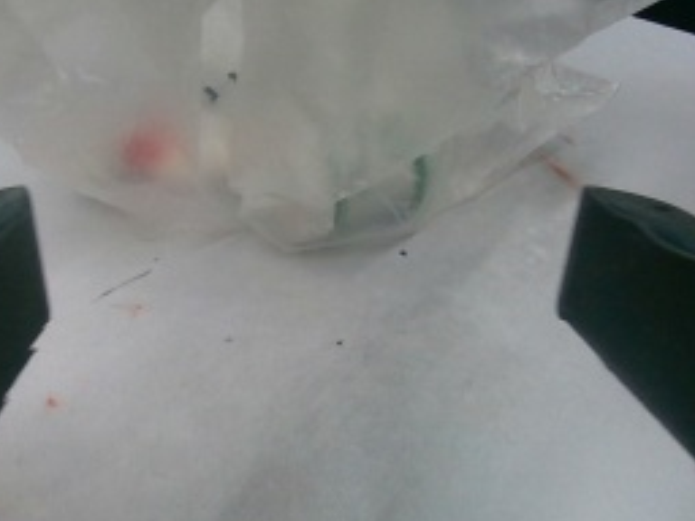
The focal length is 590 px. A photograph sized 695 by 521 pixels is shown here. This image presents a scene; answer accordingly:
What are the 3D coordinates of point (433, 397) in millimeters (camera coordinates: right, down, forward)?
(27, 45, 199)

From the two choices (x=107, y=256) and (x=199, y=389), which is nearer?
(x=199, y=389)

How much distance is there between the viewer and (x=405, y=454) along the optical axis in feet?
0.601

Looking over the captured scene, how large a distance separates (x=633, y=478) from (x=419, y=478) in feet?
0.214

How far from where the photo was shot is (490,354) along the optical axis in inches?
8.44

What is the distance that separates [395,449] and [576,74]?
10.97 inches

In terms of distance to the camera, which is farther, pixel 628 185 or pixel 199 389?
pixel 628 185

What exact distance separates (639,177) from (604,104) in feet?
0.224

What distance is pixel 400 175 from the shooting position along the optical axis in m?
0.276

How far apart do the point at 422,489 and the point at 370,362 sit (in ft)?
0.147

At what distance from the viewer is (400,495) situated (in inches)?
6.85

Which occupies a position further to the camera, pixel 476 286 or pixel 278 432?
pixel 476 286

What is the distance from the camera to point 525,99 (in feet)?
1.114

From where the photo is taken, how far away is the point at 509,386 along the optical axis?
0.676 feet

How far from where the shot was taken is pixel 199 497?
16.4 centimetres

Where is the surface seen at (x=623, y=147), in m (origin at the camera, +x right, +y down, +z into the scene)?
(0.139, -0.058, 0.318)

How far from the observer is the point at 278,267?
0.751ft
